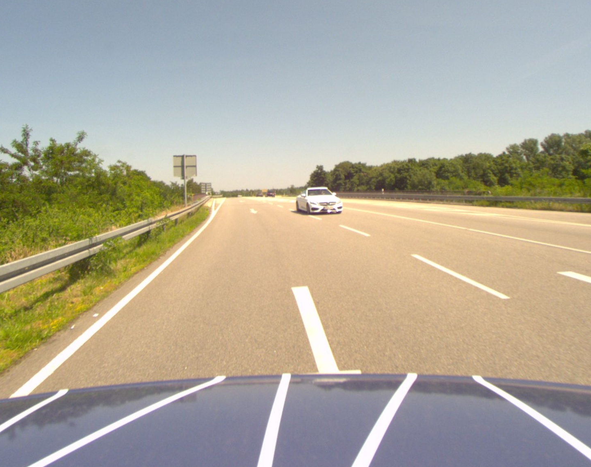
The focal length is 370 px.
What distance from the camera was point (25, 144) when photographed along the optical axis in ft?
63.6

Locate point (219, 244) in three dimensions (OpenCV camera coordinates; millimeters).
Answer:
(-2322, 298, 11224)

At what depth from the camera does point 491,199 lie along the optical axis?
89.0 feet

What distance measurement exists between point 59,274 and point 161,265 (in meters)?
3.15

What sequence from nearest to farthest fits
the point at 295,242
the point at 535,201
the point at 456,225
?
the point at 295,242 → the point at 456,225 → the point at 535,201

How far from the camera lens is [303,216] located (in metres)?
19.0

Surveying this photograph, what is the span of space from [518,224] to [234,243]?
403 inches

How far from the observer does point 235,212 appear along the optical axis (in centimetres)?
2443

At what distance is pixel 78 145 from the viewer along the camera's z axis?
20.3m

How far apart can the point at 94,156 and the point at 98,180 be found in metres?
3.22

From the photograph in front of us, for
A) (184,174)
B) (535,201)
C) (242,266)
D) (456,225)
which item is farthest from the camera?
(184,174)

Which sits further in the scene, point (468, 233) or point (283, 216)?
point (283, 216)

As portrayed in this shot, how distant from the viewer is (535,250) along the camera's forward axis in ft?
28.1

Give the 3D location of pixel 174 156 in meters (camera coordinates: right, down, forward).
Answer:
(-9.60, -6.08, 28.46)

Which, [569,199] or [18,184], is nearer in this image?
[18,184]

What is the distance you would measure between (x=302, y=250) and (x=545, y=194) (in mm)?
22373

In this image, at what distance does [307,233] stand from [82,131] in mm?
15676

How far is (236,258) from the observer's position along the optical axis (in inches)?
353

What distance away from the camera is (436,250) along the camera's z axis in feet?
29.4

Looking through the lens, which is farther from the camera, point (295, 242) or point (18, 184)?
point (18, 184)

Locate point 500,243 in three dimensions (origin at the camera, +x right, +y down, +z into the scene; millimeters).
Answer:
(5061, 227, 9424)

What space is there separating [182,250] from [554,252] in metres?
9.12

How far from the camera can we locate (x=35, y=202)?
17631 mm
